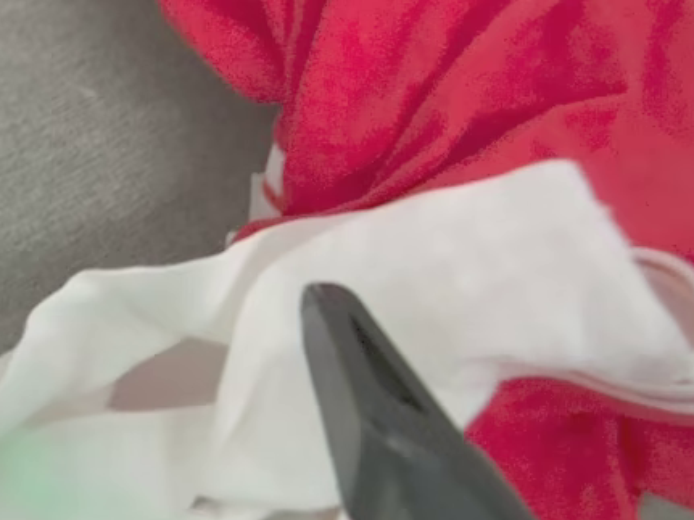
Question: Please report the distance between the lens and the spot at [58, 327]. Report lengths in inches.
Answer: 5.3 inches

Question: Find the distance between the spot at [243, 517] and the camera. Report lengths in inches.
Answer: 5.5 inches

Question: Could you estimate how far the spot at [226, 420] is from the camera? Report lengths in inches.
Answer: 5.3 inches

Question: Which object has the greater depth, the spot at [102, 218] or the spot at [126, 462]?
Answer: the spot at [102, 218]

Question: From the camera's point of view, is the spot at [26, 247] more than 10 inches away? Reply YES or NO.
Answer: NO

